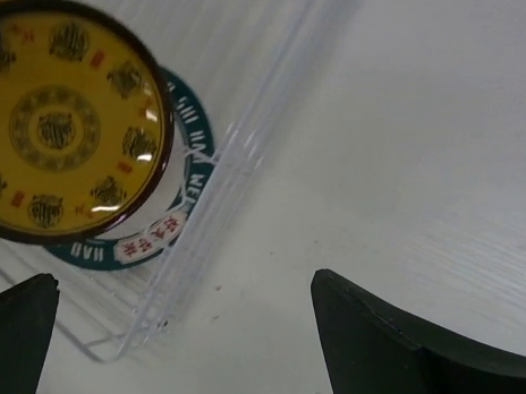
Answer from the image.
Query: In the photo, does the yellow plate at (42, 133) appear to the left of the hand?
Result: Yes.
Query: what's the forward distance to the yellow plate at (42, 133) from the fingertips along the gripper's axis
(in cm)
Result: 14.0 cm.
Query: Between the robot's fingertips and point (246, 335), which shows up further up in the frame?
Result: The robot's fingertips.
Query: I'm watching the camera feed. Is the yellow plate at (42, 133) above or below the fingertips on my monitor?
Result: Above.
